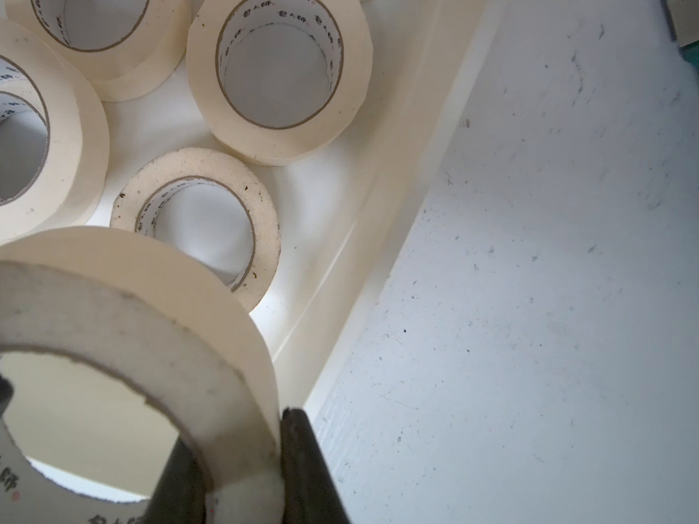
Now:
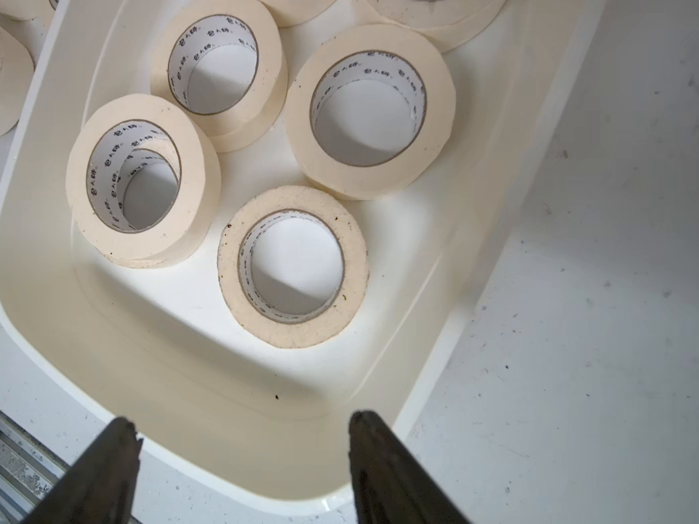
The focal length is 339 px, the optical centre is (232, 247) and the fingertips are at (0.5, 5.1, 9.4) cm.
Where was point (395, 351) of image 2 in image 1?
[305, 329]
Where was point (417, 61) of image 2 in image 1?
[335, 7]
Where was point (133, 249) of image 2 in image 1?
out of view
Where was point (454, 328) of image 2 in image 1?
[365, 301]
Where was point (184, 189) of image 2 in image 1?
[54, 150]
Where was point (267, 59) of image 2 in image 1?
out of view
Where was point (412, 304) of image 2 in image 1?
[324, 277]
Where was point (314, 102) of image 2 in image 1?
[221, 46]
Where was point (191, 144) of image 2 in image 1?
[61, 90]
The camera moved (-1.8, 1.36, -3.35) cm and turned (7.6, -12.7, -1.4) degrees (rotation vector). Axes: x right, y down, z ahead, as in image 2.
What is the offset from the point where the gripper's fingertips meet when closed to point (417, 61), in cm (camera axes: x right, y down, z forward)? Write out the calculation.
In image 1: (335, 7)
Lens distortion: small
Corrected for the turn = (335, 7) rotated by (-7.6, 12.7, 1.4) degrees = (417, 54)
Disparity in y = 54 - 61 = -7 px, too small to triangulate
Estimated depth ≈ 24.0 cm
Right of the camera ≈ 13.1 cm
Down from the camera ≈ -12.3 cm
Offset = (right, down, depth) - fingertips = (13.1, -12.3, 24.0) - (0.5, 5.1, 9.4) = (12.6, -17.4, 14.6) cm
Between the fingers? no
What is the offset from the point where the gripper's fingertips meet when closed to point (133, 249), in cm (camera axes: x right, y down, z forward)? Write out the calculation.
In image 1: out of view, so can't triangulate
Estimated depth ≈ 24.8 cm
Right of the camera = (x - centre x) × depth / focal length = (133 - 232) × 24.8 / 339 = -7.2 cm
Down from the camera = (y - centre y) × depth / focal length = (249 - 247) × 24.8 / 339 = 0.1 cm
Offset = (right, down, depth) - fingertips = (-7.2, 0.1, 24.8) - (0.5, 5.1, 9.4) = (-7.7, -5.0, 15.4) cm
Between the fingers? no
